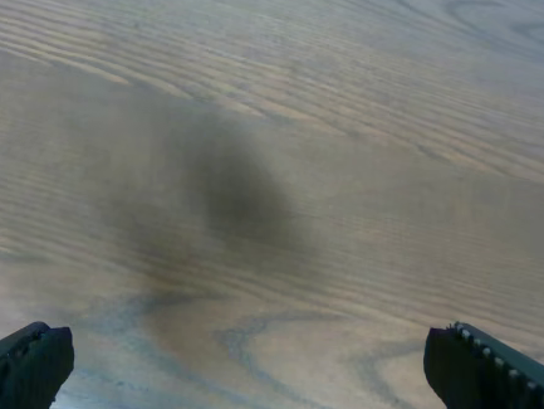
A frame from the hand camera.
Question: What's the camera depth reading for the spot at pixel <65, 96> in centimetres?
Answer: 36.5 cm

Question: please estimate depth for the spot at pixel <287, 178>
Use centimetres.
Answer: 38.7 cm

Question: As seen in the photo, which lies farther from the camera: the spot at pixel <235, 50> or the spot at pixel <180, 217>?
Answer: The spot at pixel <235, 50>

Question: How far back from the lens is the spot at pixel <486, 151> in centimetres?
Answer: 46.0 cm

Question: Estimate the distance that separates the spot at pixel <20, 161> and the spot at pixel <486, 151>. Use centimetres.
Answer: 46.7 cm

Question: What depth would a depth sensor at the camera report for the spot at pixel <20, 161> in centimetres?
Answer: 33.1 cm

